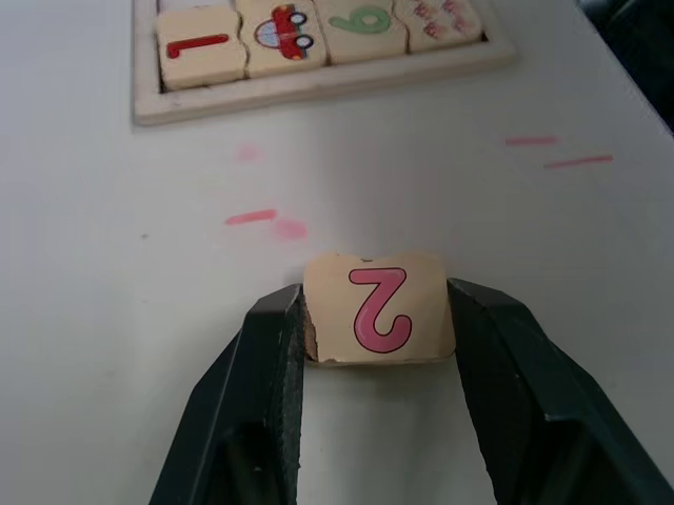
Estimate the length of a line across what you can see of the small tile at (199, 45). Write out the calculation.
Real span ≈ 2.7 cm
Endpoints: (159, 52), (239, 40)
Span in the image = √((239 - 159)² + (52 - 40)²) = 81 px
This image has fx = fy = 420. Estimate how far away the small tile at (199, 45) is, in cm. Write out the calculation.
Distance = focal length × real span / span in the image = 420 × 2.7 / 81 = 14.0 cm
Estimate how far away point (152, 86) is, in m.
0.136
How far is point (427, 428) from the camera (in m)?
0.093
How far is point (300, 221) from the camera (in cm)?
11.7
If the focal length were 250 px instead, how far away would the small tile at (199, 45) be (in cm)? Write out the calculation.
Distance = focal length × real span / span in the image = 250 × 2.7 / 81 = 8.3 cm
